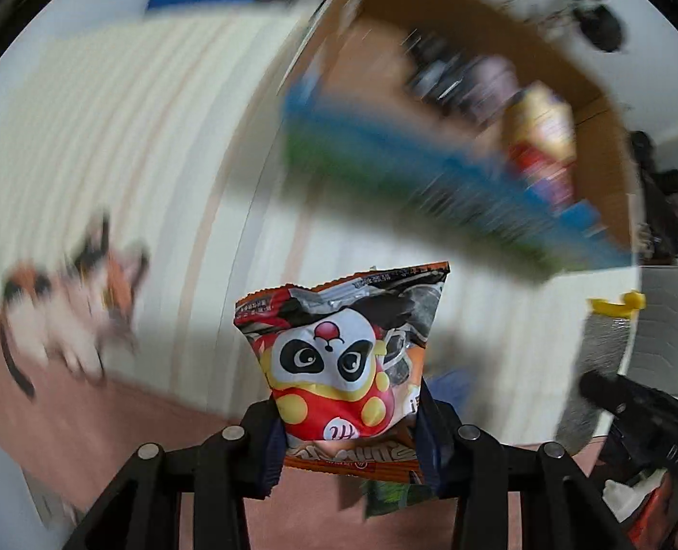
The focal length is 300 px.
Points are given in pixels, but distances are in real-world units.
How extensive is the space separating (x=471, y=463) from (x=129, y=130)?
43.4 cm

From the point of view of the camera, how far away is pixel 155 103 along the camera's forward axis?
10.91 inches

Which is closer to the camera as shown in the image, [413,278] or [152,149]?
[413,278]

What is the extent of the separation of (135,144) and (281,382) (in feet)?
1.153

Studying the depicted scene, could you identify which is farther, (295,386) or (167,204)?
(167,204)

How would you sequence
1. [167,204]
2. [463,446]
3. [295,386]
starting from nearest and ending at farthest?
[463,446]
[295,386]
[167,204]

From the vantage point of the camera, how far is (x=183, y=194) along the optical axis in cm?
27.4

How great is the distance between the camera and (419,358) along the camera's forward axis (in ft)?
0.299

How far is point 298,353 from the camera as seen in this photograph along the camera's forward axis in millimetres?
89

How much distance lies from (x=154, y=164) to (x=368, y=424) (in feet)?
1.103

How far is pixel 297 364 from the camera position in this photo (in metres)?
0.088

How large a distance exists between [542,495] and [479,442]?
2.5cm

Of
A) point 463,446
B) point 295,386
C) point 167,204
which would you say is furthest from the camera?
point 167,204

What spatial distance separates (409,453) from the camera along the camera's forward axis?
0.091 metres

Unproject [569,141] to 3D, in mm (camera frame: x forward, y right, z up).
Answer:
(263, 291, 181)

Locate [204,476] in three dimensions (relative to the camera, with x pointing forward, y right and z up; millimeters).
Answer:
(53, -33, -47)

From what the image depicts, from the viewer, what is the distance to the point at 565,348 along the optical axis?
0.322 metres

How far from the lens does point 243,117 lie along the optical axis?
29.6 cm

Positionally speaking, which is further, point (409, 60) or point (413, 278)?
point (409, 60)

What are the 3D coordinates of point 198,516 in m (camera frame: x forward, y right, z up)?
(0.041, -0.031, -0.050)

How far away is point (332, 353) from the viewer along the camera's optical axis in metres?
0.087

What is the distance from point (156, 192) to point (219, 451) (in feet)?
0.976
